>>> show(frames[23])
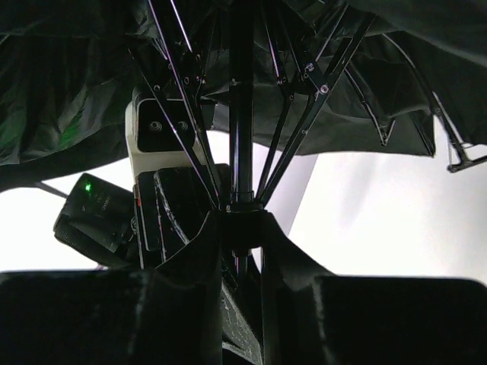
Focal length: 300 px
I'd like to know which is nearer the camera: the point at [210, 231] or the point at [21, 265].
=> The point at [210, 231].
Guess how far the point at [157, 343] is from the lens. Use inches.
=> 1.4 inches.
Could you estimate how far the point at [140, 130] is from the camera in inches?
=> 7.9 inches.
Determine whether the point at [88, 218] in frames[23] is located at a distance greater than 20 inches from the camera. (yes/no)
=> No.
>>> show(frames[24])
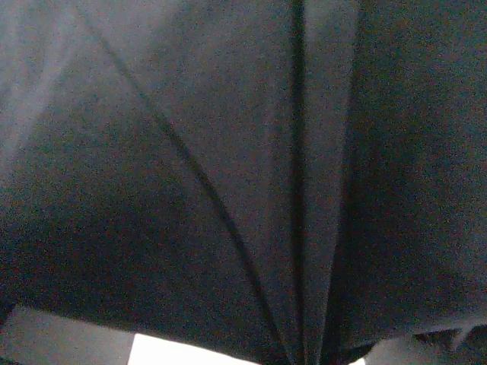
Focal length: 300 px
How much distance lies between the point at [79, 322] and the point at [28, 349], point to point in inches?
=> 0.6 inches.
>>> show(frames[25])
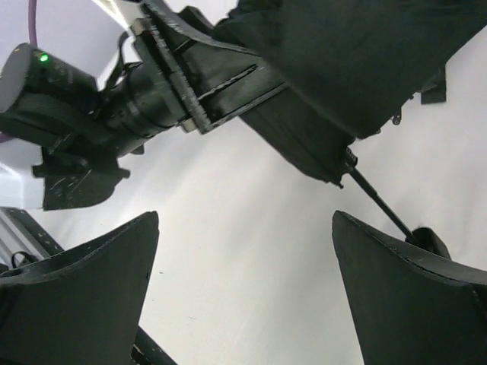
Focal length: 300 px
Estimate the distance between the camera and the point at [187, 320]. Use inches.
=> 17.0 inches.
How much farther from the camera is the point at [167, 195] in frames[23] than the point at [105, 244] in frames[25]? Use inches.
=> 3.6 inches.
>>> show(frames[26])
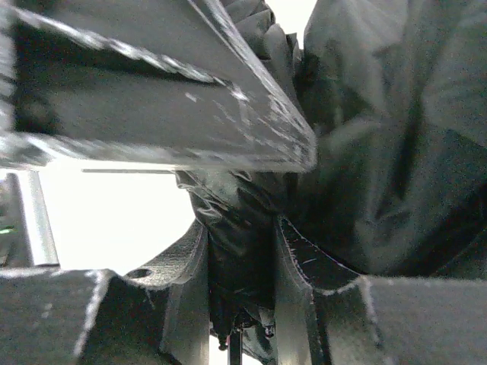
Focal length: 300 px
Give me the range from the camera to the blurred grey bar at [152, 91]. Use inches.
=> 3.3 inches.
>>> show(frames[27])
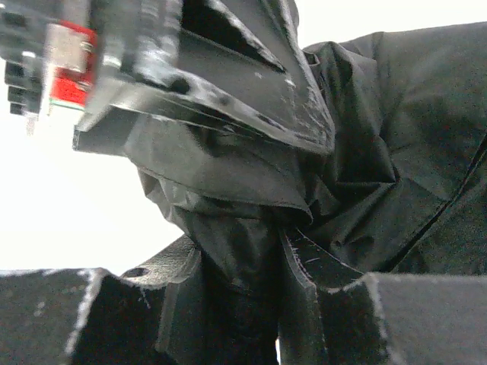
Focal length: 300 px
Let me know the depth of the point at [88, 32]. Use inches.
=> 2.6 inches.
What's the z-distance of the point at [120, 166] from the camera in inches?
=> 8.5 inches.
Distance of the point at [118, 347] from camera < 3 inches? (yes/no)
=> Yes.
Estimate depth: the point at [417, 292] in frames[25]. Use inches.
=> 3.0 inches.
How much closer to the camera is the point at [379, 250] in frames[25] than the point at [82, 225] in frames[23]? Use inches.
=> 5.8 inches.
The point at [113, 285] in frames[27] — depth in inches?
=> 1.3 inches.
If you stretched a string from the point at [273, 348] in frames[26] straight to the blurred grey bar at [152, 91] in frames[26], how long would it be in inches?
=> 4.5 inches.
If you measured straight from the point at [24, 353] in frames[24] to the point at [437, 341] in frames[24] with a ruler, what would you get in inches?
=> 3.7 inches.
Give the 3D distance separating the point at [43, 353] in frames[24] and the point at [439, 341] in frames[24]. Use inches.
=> 3.7 inches.
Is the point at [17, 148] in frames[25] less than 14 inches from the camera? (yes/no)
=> Yes.
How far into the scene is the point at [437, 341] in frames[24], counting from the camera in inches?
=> 2.7 inches.
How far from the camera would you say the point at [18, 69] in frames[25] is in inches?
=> 8.5 inches.
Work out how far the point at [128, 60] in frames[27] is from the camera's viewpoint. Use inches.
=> 2.6 inches.
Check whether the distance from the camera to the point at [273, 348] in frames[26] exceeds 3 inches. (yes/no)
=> Yes.
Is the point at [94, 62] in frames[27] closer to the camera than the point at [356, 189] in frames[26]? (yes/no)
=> Yes.
